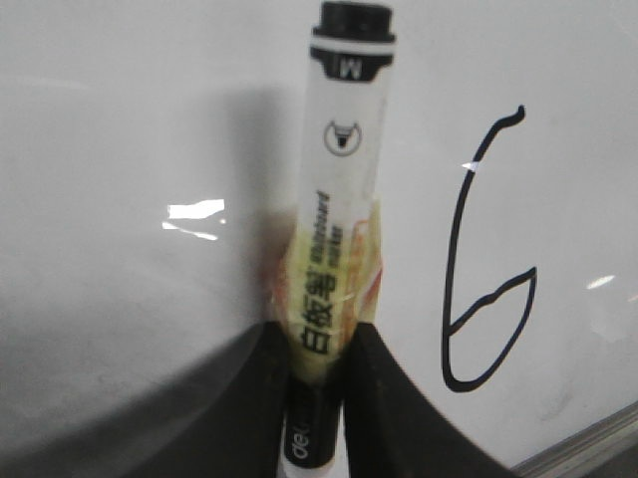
From this vantage point, how far off is the marker at x=339, y=199 (m)?
Answer: 0.090 metres.
What's the depth of point x=394, y=208 in this frame (m)?
Answer: 0.140 metres.
So how far is point x=29, y=370 from the marker at x=339, y=199 (m)?
Answer: 0.076 metres.
the depth at point x=602, y=392 (m)?
Answer: 0.207 metres.
